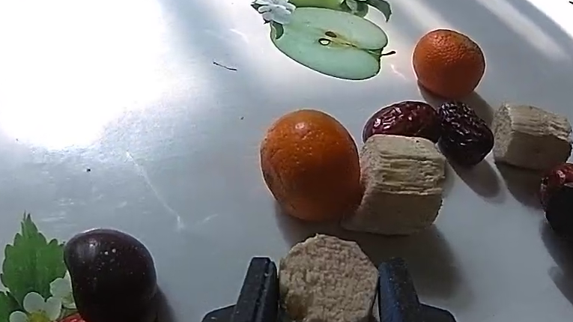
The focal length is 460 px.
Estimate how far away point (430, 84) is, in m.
0.198
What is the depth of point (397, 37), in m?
0.230
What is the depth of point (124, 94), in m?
0.165
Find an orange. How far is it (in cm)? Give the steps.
Pixel: (307, 150)
Opposite edges: (303, 109), (317, 221)
Apparent size = sqrt((317 - 303)^2 + (221 - 109)^2) = 113 px
Physical size ≈ 3.4 cm
Distance = focal length * physical size / apparent size = 460 * 3.4 / 113 = 13.8 cm
